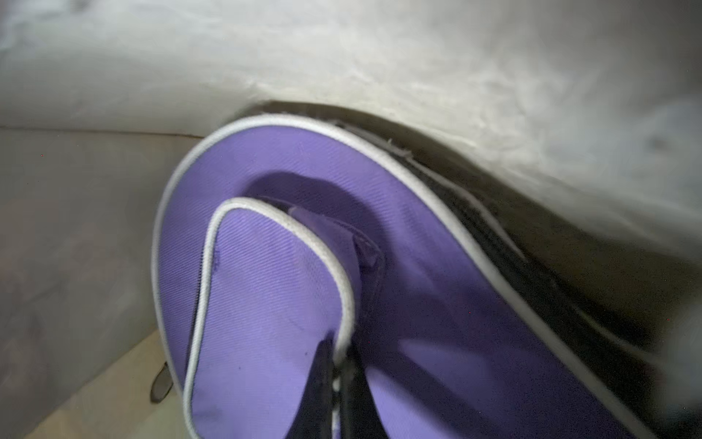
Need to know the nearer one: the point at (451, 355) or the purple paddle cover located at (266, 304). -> the point at (451, 355)
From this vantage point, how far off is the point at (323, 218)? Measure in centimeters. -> 9.9 centimeters
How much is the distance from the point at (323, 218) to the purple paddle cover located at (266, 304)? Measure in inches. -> 2.0 inches
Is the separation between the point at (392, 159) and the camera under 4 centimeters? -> nope
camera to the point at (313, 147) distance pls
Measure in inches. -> 3.7 inches
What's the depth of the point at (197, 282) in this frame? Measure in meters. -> 0.140 meters
